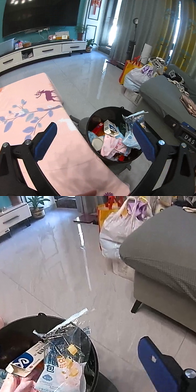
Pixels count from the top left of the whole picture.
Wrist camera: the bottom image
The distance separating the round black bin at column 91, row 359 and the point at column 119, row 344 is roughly forty-nine centimetres.
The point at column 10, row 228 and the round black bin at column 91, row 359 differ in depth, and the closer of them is the round black bin at column 91, row 359.
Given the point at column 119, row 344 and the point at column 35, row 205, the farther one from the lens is the point at column 35, row 205.
